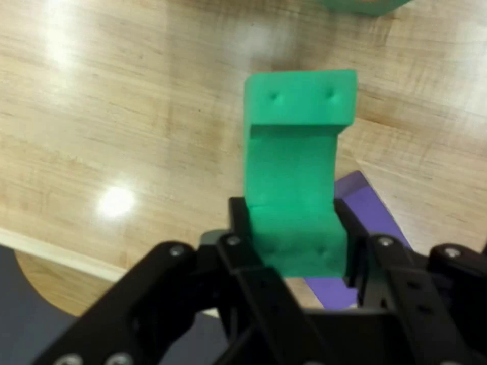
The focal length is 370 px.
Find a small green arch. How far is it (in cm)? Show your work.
Location: (294, 173)
Opposite edges: (299, 277), (300, 71)
Apparent size = sqrt((300 - 299)**2 + (277 - 71)**2) = 206 px
Real size ~ 7.7 cm
Depth = focal length * real size / apparent size = 370 * 7.7 / 206 = 13.8 cm
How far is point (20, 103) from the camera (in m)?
0.313
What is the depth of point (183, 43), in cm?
27.8
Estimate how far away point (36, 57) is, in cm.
29.9
